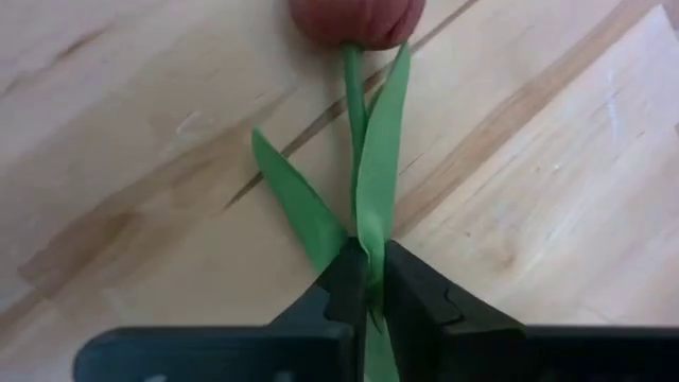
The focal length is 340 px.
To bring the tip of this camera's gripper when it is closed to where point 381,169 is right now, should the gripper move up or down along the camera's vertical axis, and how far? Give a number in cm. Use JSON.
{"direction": "up", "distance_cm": 2.6}

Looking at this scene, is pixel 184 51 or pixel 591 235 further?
pixel 591 235

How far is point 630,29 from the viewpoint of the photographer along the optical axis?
0.12 metres

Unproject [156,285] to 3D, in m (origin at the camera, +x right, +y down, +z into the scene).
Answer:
(-0.050, 0.025, 0.091)

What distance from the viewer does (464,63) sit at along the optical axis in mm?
105

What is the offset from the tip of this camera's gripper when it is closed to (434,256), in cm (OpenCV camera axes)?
(1.9, 0.1, 0.0)

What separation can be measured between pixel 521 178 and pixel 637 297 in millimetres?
74

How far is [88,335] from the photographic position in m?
0.09

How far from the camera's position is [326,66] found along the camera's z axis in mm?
96

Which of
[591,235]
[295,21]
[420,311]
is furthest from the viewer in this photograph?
[591,235]

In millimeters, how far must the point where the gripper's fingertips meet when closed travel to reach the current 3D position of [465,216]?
32

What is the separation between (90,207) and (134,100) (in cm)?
2.9

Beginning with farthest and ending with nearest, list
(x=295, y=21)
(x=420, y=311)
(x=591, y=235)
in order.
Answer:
(x=591, y=235) → (x=295, y=21) → (x=420, y=311)

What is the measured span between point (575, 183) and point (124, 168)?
0.14 m

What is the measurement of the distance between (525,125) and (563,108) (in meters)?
0.02

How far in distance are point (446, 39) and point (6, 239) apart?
0.419ft

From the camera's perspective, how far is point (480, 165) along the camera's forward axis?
0.11 meters

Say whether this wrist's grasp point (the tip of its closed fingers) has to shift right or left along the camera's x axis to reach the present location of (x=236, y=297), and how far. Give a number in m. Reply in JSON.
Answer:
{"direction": "left", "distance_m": 0.040}

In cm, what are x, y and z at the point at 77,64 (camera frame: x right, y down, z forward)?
(-6.3, -3.1, 8.1)

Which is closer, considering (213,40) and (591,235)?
(213,40)

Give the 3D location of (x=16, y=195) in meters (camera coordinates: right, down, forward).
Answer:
(-0.078, 0.000, 0.081)

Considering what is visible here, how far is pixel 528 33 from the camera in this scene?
10.9 centimetres

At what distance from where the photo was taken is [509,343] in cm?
3.7

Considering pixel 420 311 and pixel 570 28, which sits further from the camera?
pixel 570 28

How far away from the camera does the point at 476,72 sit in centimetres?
10.6

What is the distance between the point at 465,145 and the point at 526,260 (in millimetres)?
47

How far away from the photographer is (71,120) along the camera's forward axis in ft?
0.27
